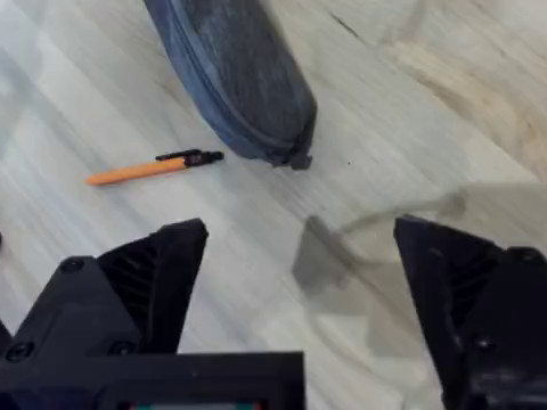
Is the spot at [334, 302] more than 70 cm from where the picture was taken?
No

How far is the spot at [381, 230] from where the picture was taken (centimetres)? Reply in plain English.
Relative to the camera, the spot at [381, 230] sits at a depth of 30.5 cm.

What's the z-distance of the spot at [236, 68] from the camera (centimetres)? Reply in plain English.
Looking through the camera, the spot at [236, 68] is about 26.4 cm away.

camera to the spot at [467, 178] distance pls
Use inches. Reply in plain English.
The distance from the camera to the spot at [467, 178] is 11.0 in.

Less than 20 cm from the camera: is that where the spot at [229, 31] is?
No

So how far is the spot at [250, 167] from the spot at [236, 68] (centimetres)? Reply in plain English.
The estimated distance from the spot at [236, 68] to the spot at [250, 167] is 9.8 cm.

